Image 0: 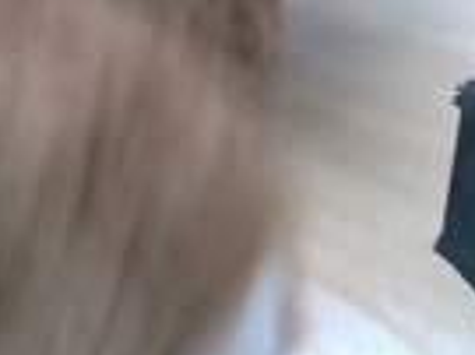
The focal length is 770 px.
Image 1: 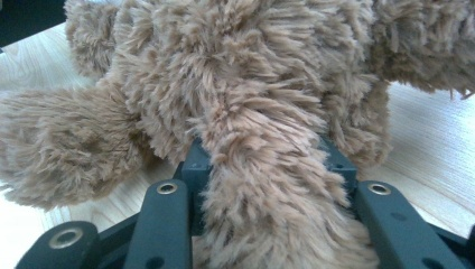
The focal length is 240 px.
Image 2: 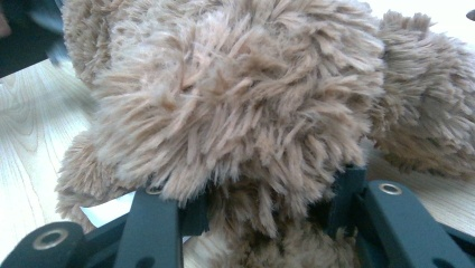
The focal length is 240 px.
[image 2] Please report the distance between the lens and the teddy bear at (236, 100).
0.069m

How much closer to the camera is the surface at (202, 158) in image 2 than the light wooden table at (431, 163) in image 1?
0.062m

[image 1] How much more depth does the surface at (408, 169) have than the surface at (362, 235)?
0.070m

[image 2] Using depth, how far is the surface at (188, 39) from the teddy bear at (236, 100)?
0.026m

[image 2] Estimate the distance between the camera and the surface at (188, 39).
0.076m

